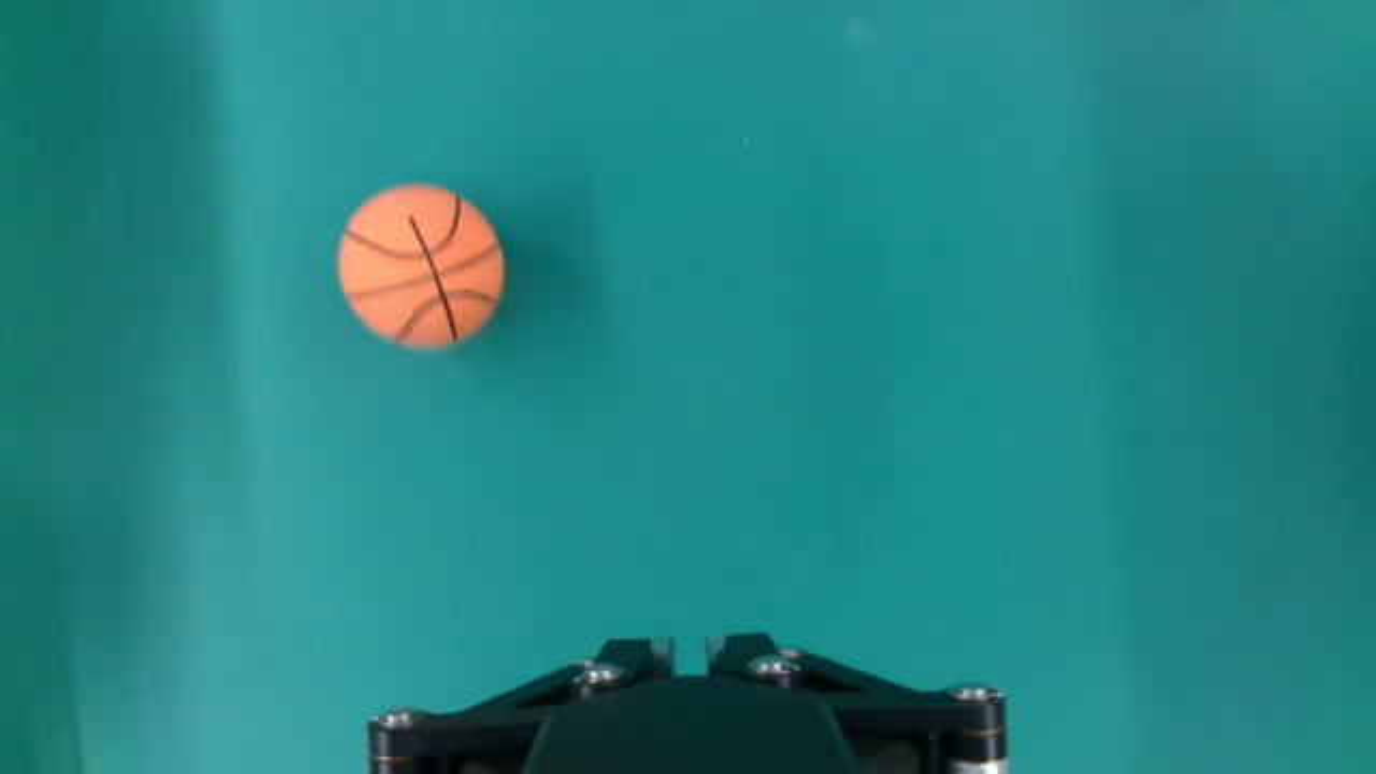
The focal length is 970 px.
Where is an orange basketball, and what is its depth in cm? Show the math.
Pixel: (418, 248)
Opposite edges: (340, 266), (502, 266)
Size in pixels = 502 - 340 = 162 px
Physical size ≈ 5.9 cm
Distance from the camera = focal length × physical size / size in pixels = 970 × 5.9 / 162 = 35.3 cm
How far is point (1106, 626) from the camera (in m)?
0.400
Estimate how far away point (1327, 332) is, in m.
0.396
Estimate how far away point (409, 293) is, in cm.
35.8
